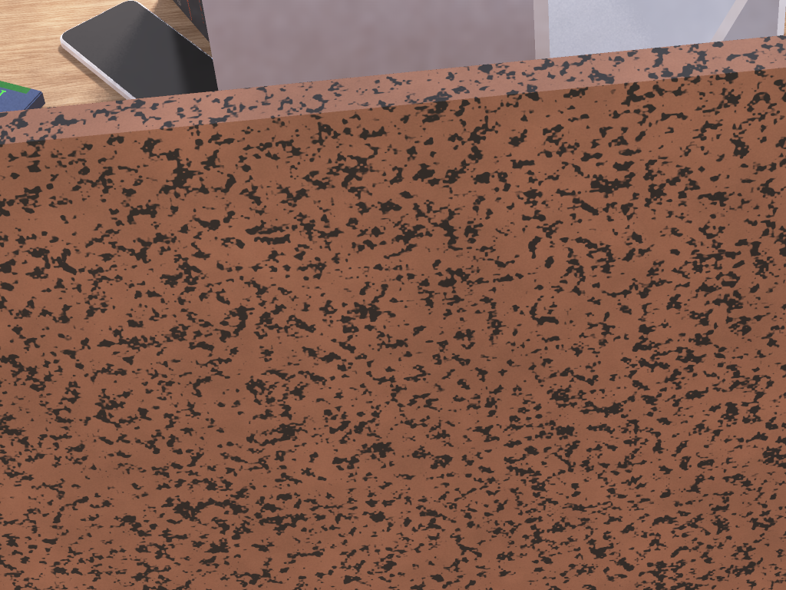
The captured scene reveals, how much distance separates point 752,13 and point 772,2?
1.6 centimetres

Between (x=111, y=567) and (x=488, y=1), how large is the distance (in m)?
0.32

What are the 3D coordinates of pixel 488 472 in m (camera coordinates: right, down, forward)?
(0.044, 0.081, 0.886)

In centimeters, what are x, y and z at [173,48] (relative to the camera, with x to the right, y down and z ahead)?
(-17.0, -19.1, 150.2)

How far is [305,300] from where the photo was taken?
2.641ft

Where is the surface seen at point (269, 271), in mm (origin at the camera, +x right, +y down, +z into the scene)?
(-50, -10, 792)

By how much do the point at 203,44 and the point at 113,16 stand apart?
0.08 m

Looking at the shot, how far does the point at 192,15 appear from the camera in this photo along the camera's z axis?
1529 mm

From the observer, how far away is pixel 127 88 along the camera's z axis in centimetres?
147.0

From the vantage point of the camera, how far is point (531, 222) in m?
0.78

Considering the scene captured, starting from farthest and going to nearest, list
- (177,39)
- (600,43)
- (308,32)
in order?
(177,39) > (600,43) > (308,32)

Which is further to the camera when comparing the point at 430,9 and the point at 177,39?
the point at 177,39

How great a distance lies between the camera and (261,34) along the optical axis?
0.89m

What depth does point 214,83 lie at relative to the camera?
1466mm

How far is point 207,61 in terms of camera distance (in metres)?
1.49

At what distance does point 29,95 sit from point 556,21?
20.73 inches

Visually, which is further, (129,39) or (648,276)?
(129,39)

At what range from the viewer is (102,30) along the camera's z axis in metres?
1.53

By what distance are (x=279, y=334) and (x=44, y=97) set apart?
722mm

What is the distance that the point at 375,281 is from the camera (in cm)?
79.9

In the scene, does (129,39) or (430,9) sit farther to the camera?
(129,39)

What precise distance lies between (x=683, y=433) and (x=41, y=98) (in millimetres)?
749

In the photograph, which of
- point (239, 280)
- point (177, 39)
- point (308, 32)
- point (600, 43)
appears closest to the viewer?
point (239, 280)
